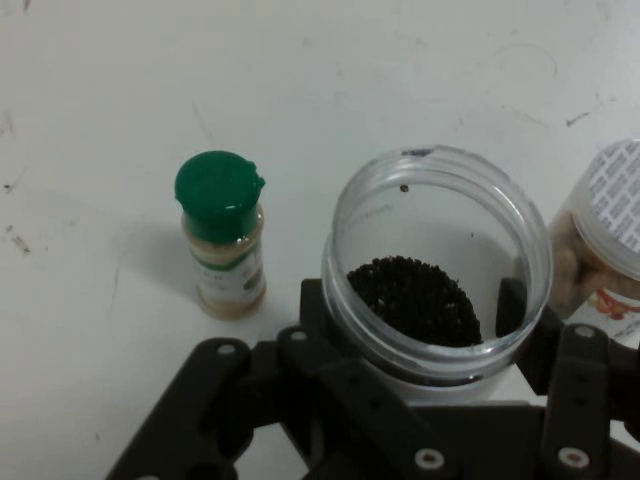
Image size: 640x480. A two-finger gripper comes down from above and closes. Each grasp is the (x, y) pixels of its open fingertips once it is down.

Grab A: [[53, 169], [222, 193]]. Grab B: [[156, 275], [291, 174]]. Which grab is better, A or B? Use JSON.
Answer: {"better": "B", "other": "finger_hits_object"}

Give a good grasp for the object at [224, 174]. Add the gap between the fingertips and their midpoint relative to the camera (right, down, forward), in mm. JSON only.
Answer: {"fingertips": [[159, 232], [289, 211]], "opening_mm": 61, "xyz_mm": [-45, -8, 284]}

